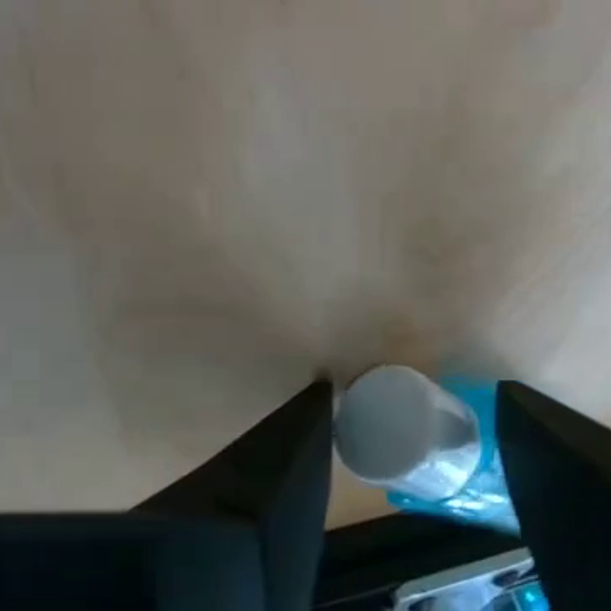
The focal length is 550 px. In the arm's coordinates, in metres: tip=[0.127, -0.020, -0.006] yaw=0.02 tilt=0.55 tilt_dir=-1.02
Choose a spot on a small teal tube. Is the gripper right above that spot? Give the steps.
Small teal tube: at (447, 484)
Spot straight below the gripper: (414, 400)
Error right in the picture ≈ 0.001 m
Error up in the picture ≈ -0.004 m
Picture right, in the arm's axes = (cos(yaw), sin(yaw)) = (cos(0.02), sin(0.02)) = (1.000, 0.020)
Picture up, in the arm's axes = (-sin(yaw), cos(yaw)) = (-0.020, 1.000)
Move = error right × picture right + error up × picture up = 0.001 × (1.000, 0.020) + (-0.004) × (-0.020, 1.000) = (0.001, -0.004) m
New position = tip + move = (0.127, -0.020) + (0.001, -0.004) = (0.128, -0.024) m
Length of the move = √(0.001² + (-0.004)²) = 0.004 m
Lined up (within 0.02 m)? 0.004 < 0.02, so yes
